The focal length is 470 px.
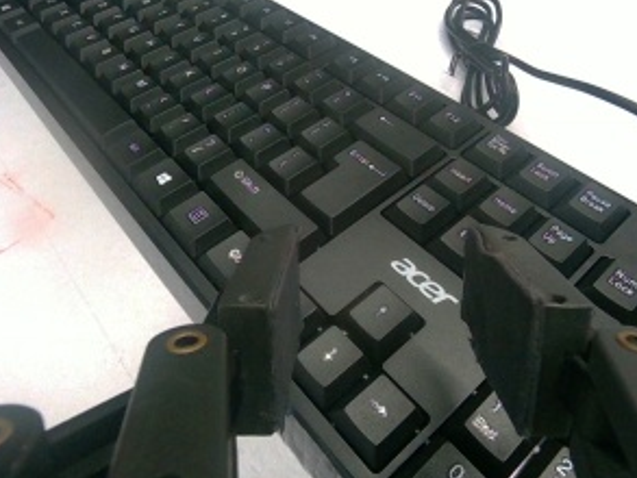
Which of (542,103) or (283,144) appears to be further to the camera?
(542,103)

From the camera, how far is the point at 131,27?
0.24 m

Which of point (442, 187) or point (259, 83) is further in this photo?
point (259, 83)

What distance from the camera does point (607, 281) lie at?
131 millimetres

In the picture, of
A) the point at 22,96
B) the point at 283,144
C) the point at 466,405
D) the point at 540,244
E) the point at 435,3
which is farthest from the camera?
the point at 435,3

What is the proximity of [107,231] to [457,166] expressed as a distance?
133 mm

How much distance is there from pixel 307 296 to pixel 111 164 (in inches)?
3.93

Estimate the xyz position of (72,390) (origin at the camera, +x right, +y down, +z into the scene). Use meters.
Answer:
(-0.073, 0.045, 0.145)

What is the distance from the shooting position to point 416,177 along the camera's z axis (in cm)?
16.6

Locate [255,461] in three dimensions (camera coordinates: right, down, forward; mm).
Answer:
(-17, 60, 128)

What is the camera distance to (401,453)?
0.11m

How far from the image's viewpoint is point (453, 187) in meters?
0.16

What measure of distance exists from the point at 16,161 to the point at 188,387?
0.652ft

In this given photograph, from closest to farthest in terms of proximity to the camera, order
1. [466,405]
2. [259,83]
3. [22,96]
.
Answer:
[466,405] < [259,83] < [22,96]

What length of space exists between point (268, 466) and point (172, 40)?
19.8cm

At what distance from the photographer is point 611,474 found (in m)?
0.06

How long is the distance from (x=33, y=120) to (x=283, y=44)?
12.6cm

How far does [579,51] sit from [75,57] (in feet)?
0.86

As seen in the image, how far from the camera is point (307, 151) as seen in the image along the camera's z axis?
17.8 centimetres

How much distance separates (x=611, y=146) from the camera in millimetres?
199

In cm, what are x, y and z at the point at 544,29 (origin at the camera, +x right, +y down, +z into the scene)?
(13.0, -12.1, 26.4)

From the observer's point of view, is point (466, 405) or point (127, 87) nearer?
point (466, 405)

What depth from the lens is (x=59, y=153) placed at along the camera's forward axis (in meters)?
0.22
